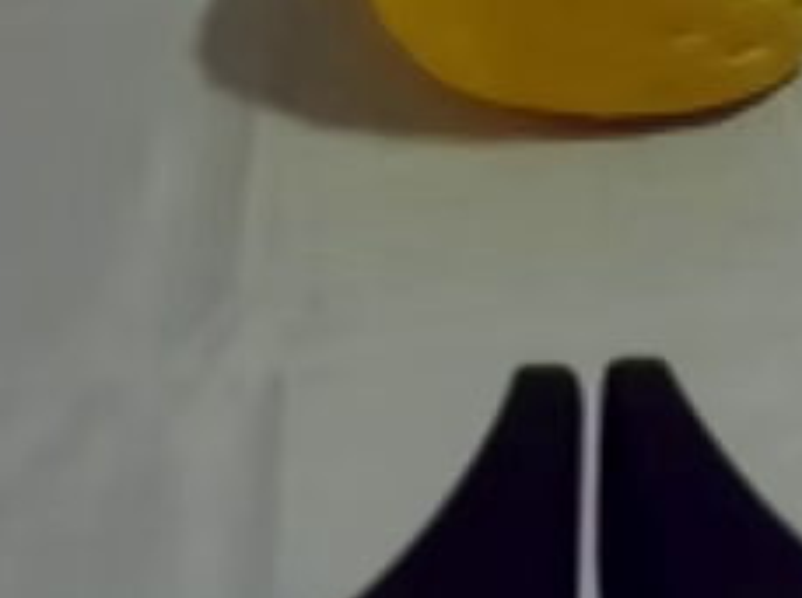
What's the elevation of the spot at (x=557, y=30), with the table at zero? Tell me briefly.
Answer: Relative to the table, the height of the spot at (x=557, y=30) is 4.2 centimetres.
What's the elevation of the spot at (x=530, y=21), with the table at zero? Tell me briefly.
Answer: Measured up from the table, the spot at (x=530, y=21) is at 4.6 centimetres.
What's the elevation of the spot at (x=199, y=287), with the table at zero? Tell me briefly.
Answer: Relative to the table, the height of the spot at (x=199, y=287) is 0.0 centimetres.
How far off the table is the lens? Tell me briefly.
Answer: The lens's height over the table is 28.5 centimetres.
